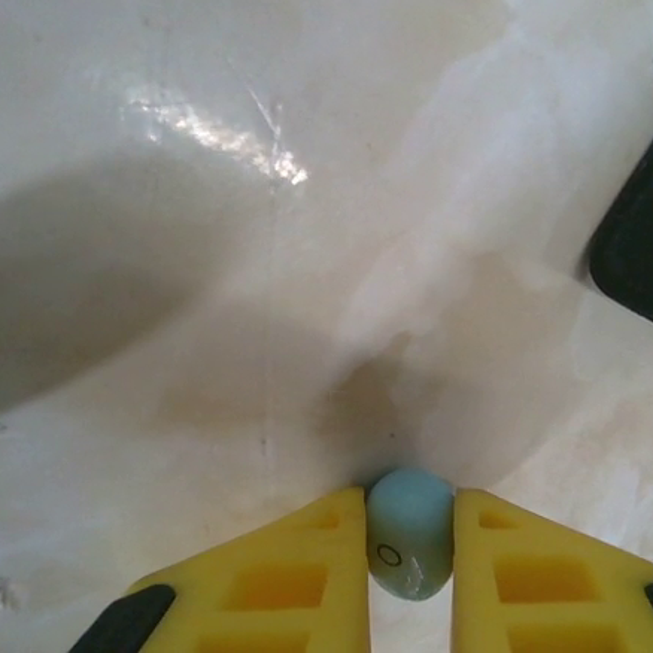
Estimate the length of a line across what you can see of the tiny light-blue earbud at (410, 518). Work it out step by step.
Physical size ~ 2.0 cm
Endpoints: (410, 468), (410, 600)
Size in the image = 600 - 468 = 132 px
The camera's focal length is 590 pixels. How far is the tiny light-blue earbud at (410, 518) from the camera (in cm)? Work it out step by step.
Depth = focal length * physical size / size in the image = 590 * 2.0 / 132 = 8.9 cm
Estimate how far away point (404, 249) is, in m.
0.078
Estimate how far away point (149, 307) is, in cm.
6.3
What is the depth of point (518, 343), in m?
0.100
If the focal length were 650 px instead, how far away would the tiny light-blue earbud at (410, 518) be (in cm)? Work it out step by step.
Depth = focal length * physical size / size in the image = 650 * 2.0 / 132 = 9.8 cm
